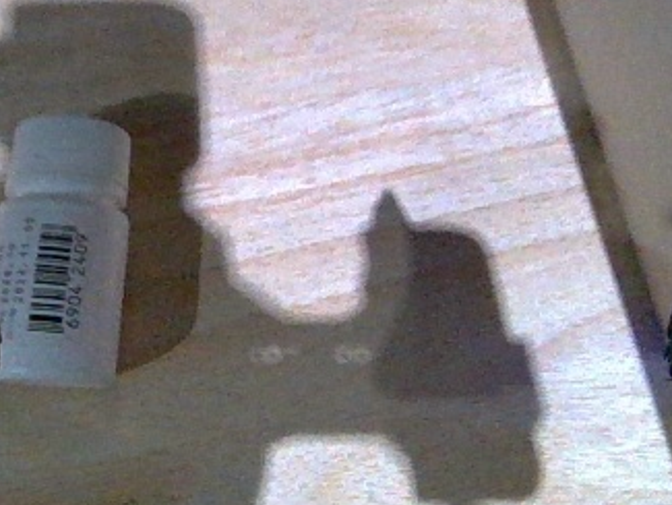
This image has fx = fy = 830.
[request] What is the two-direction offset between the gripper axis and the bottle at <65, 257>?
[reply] left by 4.9 cm; down by 3.8 cm
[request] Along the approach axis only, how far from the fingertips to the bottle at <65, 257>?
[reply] 6.1 cm
